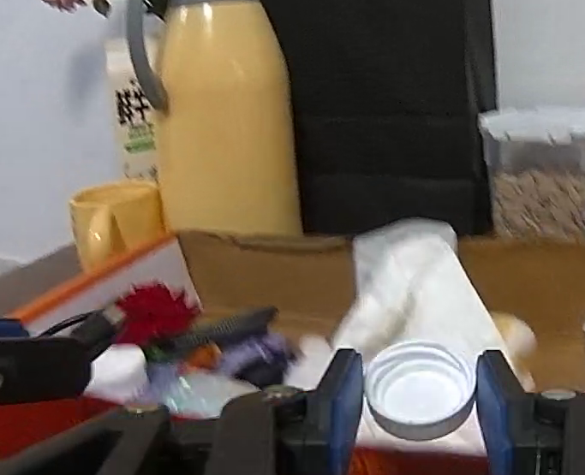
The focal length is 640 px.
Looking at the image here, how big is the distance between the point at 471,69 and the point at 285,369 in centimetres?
36.0

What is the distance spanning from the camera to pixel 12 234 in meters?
1.213

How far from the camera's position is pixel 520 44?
0.640 metres

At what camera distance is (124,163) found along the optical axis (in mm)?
725

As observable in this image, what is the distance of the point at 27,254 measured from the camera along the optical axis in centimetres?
120.1

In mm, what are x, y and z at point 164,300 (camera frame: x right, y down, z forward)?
(-74, 36, 360)

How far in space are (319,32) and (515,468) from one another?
614mm

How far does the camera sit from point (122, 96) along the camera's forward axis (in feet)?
2.309

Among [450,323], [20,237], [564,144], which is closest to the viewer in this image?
[450,323]

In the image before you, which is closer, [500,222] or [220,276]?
[220,276]

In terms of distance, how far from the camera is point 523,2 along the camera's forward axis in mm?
623

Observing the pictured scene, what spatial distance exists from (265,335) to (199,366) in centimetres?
5.7

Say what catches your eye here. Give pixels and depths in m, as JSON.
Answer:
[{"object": "white cap", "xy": [420, 387], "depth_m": 0.135}]

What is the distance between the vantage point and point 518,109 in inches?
26.10

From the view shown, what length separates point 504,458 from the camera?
93 millimetres

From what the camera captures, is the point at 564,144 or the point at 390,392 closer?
the point at 390,392

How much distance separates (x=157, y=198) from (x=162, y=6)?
25.2cm

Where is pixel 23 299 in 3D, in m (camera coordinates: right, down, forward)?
(-0.265, 0.061, 0.581)
